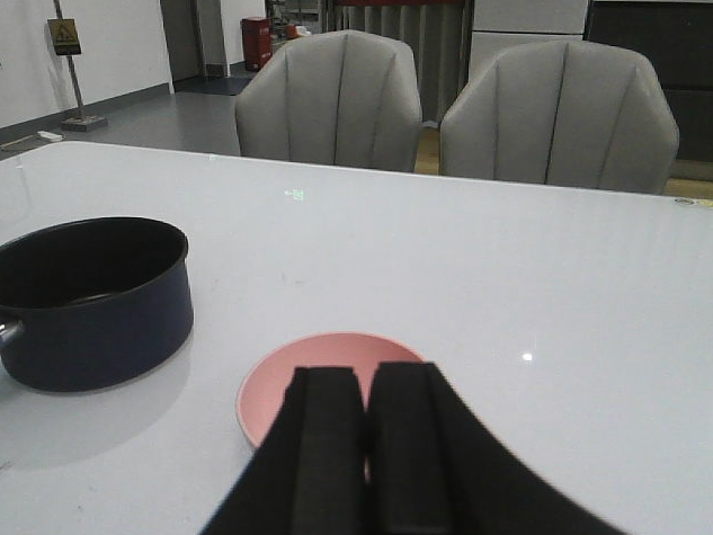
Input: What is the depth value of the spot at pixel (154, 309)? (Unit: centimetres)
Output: 45.0
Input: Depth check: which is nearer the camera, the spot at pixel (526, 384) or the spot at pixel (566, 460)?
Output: spot at pixel (566, 460)
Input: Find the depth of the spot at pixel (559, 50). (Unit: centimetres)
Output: 123.4
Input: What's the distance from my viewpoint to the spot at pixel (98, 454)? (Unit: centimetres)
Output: 39.7
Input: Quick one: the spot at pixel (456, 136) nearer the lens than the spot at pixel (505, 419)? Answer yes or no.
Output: No
